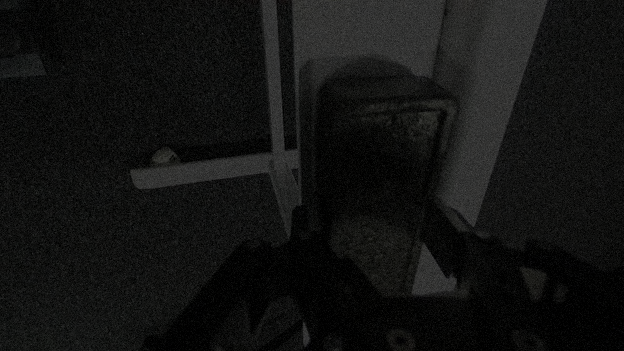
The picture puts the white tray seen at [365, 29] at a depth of 5 inches.
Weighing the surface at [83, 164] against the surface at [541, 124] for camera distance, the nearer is the surface at [83, 164].
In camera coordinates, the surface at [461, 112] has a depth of 6 inches.
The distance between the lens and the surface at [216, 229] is 44 inches.
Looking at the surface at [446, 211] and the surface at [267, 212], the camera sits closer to the surface at [446, 211].
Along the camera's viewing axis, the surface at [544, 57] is 43 inches out.
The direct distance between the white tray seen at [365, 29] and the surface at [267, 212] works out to 41 inches.
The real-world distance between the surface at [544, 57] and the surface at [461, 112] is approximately 49 inches.
